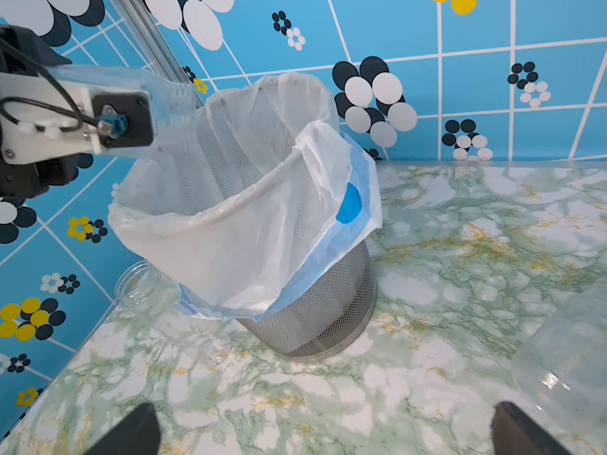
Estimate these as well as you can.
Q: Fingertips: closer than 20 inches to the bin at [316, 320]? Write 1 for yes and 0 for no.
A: 1
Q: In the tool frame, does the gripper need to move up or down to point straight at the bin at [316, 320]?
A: down
